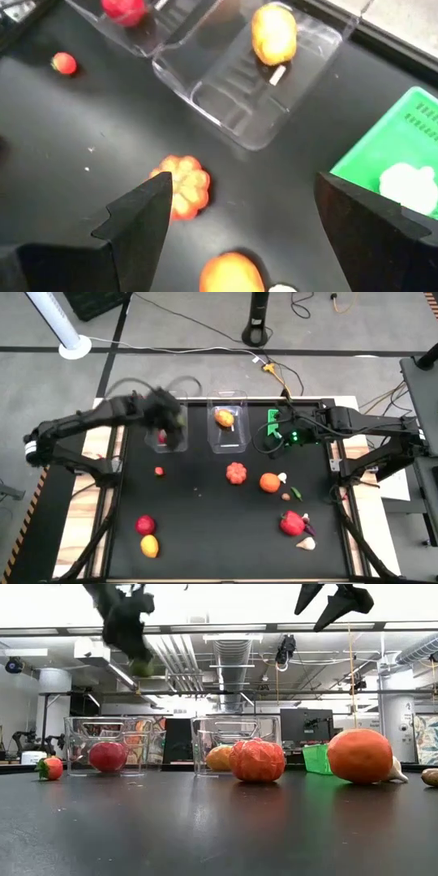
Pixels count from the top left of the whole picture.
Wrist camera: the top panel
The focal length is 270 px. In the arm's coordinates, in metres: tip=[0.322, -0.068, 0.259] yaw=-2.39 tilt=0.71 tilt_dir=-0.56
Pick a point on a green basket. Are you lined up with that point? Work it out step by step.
Green basket: at (423, 162)
Where the gripper would land if lowered vertically: (275, 219)
Offset right in the picture ≈ 0.187 m
Offset up in the picture ≈ 0.068 m
Picture right, in the arm's axes = (cos(yaw), sin(yaw)) = (cos(-2.39), sin(-2.39)) = (-0.731, -0.683)
Picture up, in the arm's axes = (-sin(yaw), cos(yaw)) = (0.683, -0.731)
Move = offset right × picture right + offset up × picture up = 0.187 × (-0.731, -0.683) + 0.068 × (0.683, -0.731) = (-0.090, -0.177) m
New position = tip + move = (0.322, -0.068) + (-0.090, -0.177) = (0.232, -0.245) m
Length of the move = √((-0.090)² + (-0.177)²) = 0.199 m
Lined up (within 0.02 m)? 0.199 ≥ 0.02, so no
